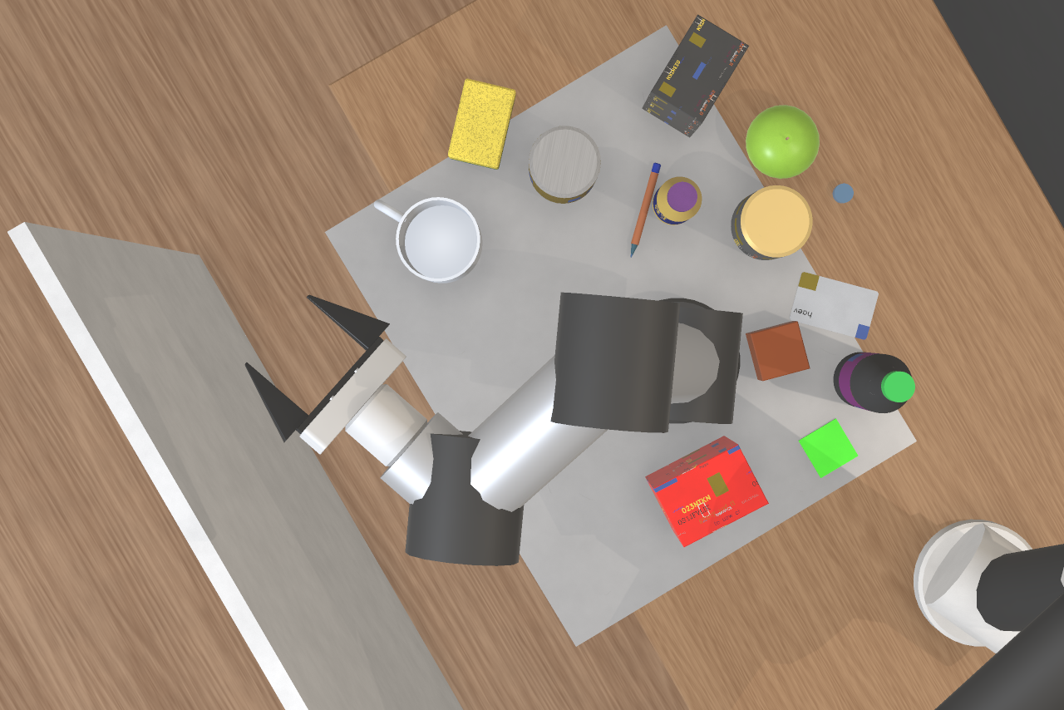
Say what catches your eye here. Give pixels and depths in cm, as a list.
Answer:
- block (777, 351): 214.6 cm
- can (771, 223): 208.5 cm

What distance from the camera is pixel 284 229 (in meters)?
3.109

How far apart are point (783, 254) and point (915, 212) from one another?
0.196m

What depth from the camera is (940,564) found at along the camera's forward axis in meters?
2.139

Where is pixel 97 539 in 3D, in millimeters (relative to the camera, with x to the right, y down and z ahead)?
(-665, 283, 3117)

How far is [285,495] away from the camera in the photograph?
8.654 ft

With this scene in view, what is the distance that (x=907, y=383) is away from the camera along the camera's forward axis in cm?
196.7

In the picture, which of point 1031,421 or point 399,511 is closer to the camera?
point 1031,421

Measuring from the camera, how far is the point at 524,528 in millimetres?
2201

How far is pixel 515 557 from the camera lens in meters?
1.820

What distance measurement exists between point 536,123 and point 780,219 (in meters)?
0.294

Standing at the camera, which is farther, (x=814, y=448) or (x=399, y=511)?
(x=399, y=511)

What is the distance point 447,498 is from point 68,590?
1.496 m

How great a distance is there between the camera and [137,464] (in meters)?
3.115

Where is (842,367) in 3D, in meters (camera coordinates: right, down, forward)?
(0.328, 0.014, 2.155)

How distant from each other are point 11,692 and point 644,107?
153.4 centimetres

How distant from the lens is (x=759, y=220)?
6.842ft

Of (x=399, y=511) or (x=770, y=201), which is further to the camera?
(x=399, y=511)
